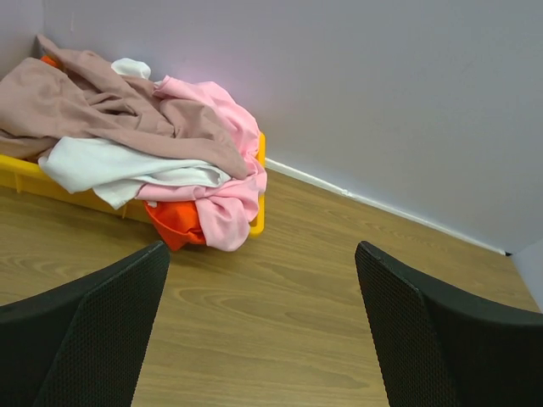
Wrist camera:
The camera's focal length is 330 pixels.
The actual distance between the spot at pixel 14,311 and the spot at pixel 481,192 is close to 34.5 inches.
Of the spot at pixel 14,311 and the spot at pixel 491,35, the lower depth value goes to the spot at pixel 14,311.
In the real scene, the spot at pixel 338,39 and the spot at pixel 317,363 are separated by 19.4 inches, point to point.
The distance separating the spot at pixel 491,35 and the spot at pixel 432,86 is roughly 4.3 inches.
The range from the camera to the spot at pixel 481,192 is 30.1 inches.
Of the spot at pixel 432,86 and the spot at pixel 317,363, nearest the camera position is the spot at pixel 317,363.
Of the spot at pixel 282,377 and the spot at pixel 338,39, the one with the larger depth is the spot at pixel 338,39.
